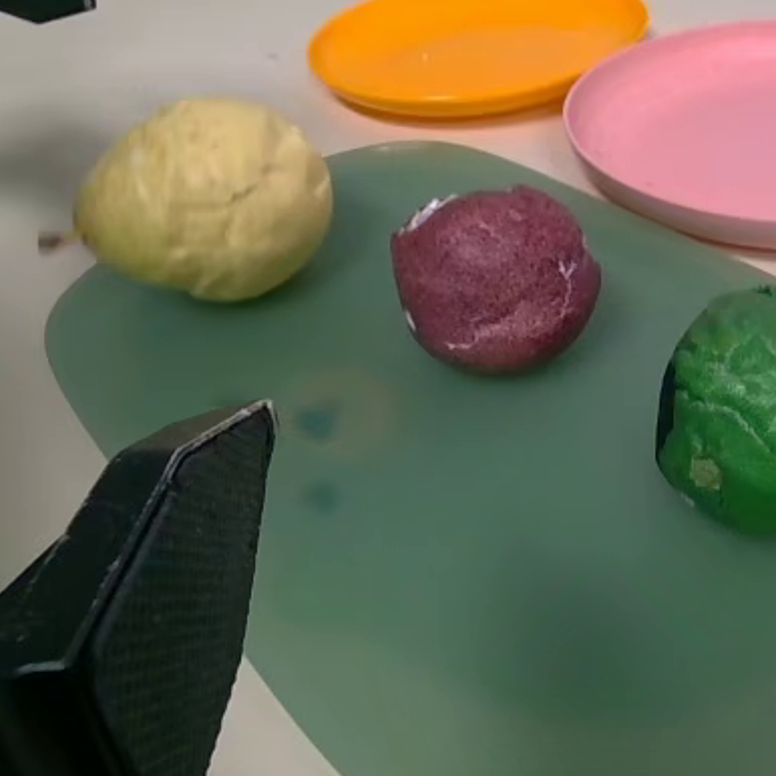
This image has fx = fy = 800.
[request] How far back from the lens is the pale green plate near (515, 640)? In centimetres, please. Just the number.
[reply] 19.0
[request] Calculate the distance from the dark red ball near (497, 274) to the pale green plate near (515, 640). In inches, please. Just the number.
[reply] 3.9
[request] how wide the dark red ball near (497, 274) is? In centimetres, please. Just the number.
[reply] 5.9
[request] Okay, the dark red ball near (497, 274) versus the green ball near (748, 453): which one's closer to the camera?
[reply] green ball
